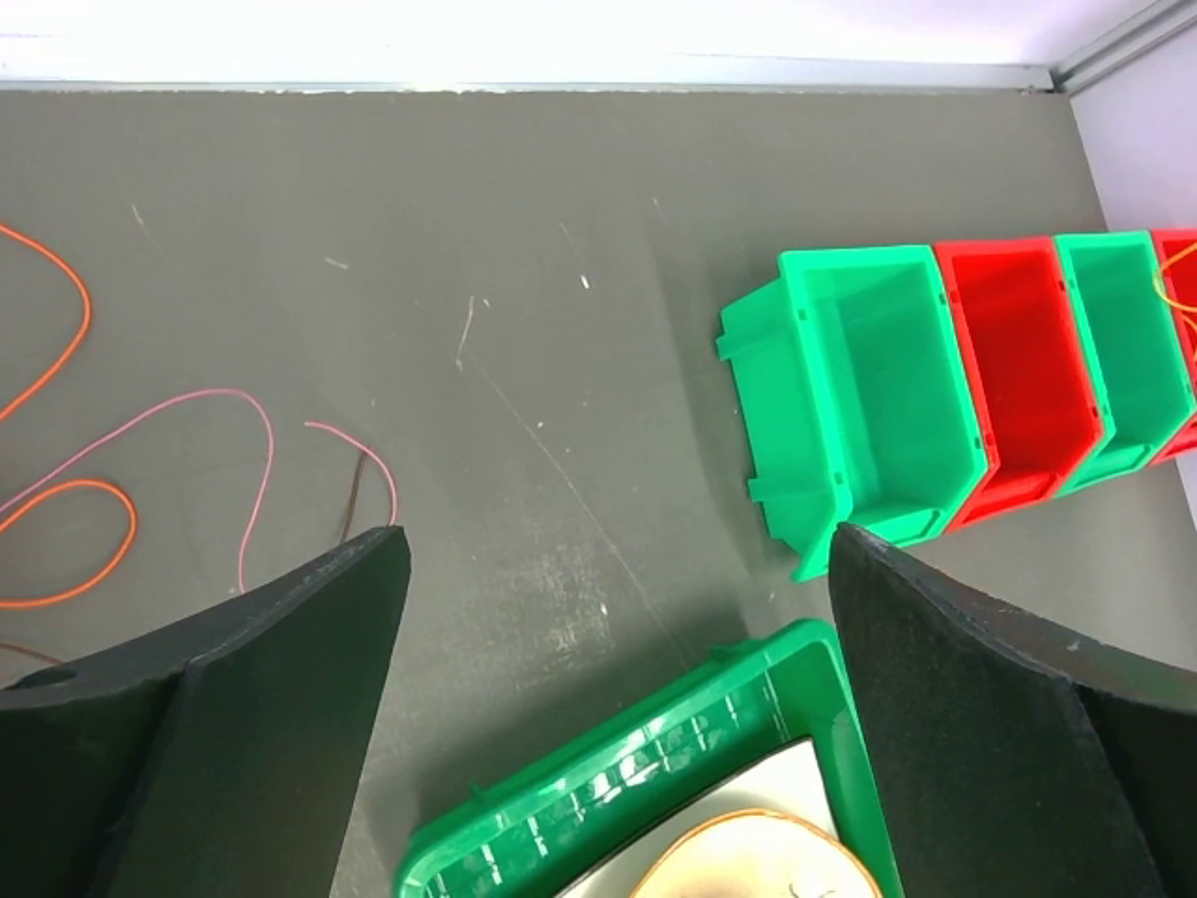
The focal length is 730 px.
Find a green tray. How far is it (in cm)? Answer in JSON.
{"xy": [1136, 363], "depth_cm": 56.3}
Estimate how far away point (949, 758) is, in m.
0.09
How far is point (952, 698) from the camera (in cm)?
9.3
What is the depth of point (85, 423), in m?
0.31
